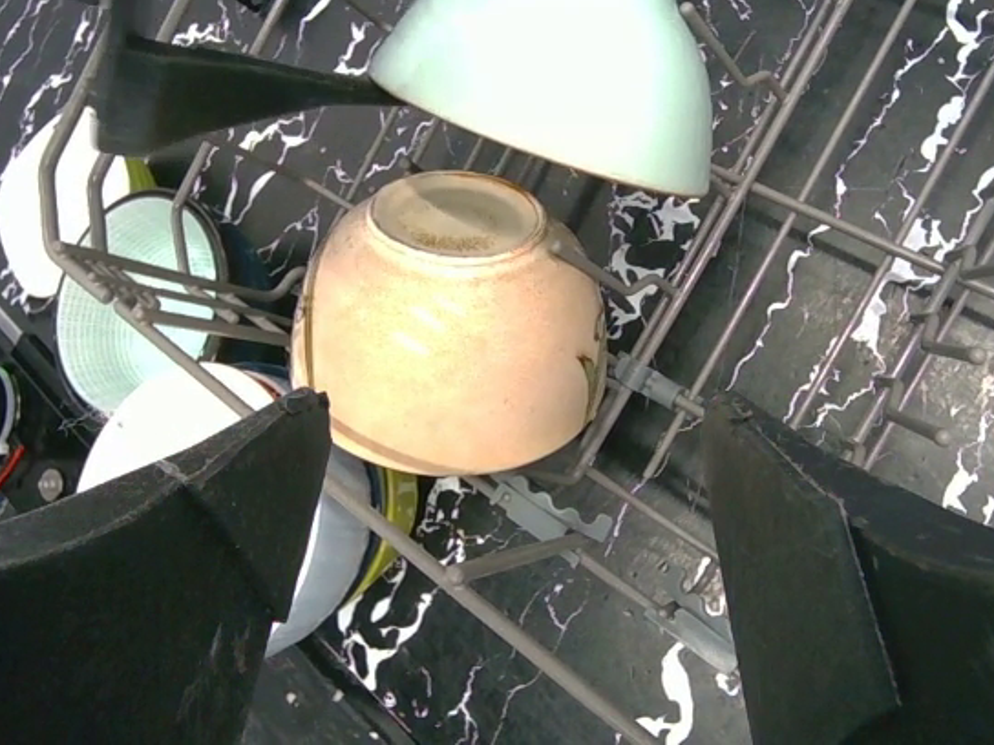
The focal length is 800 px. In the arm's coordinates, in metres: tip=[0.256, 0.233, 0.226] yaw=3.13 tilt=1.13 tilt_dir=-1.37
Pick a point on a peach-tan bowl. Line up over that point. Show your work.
Peach-tan bowl: at (450, 320)
Spot straight below the gripper: (729, 448)
Error right in the picture ≈ -0.052 m
Error up in the picture ≈ 0.034 m
Picture right, in the arm's axes = (cos(yaw), sin(yaw)) = (cos(3.13), sin(3.13)) = (-1.000, 0.012)
Picture up, in the arm's axes = (-sin(yaw), cos(yaw)) = (-0.012, -1.000)
Move = error right * picture right + error up * picture up = -0.052 * (-1.000, 0.012) + 0.034 * (-0.012, -1.000) = (0.052, -0.035) m
New position = tip + move = (0.256, 0.233) + (0.052, -0.035) = (0.308, 0.198) m
Distance to move = sqrt(0.052^2 + (-0.035)^2) = 0.063 m
Lined up before the move (within 0.02 m)? 0.063 >= 0.02, so no
